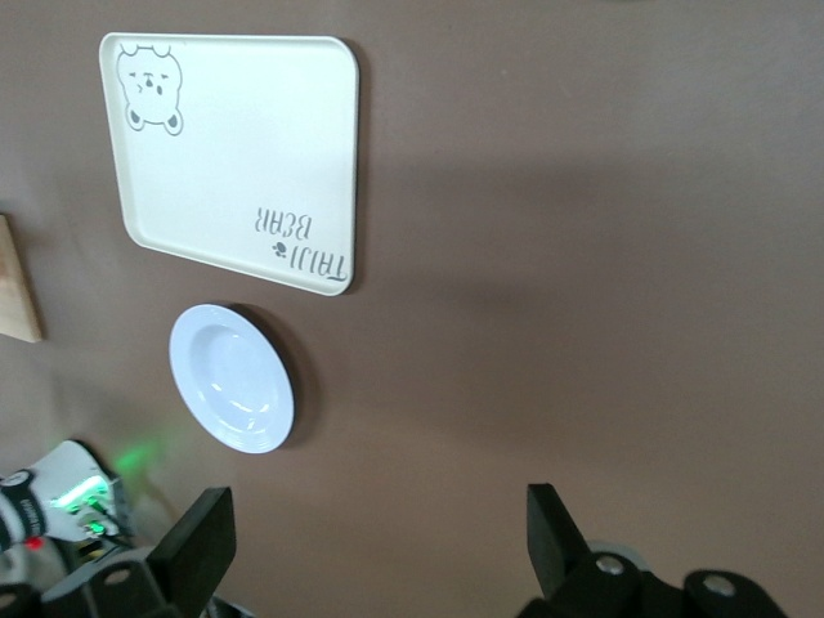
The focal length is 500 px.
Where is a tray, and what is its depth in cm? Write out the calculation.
Position in the image: (233, 128)
Edge pixels: (225, 268), (229, 36)
Apparent size = sqrt((229 - 225)**2 + (268 - 36)**2) = 232 px
Physical size ~ 26.9 cm
Depth = focal length * physical size / apparent size = 500 * 26.9 / 232 = 58.0 cm
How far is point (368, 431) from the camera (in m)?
0.627
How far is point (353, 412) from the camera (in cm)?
63.0
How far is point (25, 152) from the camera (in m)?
0.776
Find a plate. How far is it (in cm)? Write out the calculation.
Position in the image: (229, 374)
Edge pixels: (195, 307), (267, 451)
Apparent size = sqrt((267 - 195)**2 + (451 - 307)**2) = 161 px
Physical size ~ 21.8 cm
Depth = focal length * physical size / apparent size = 500 * 21.8 / 161 = 67.7 cm
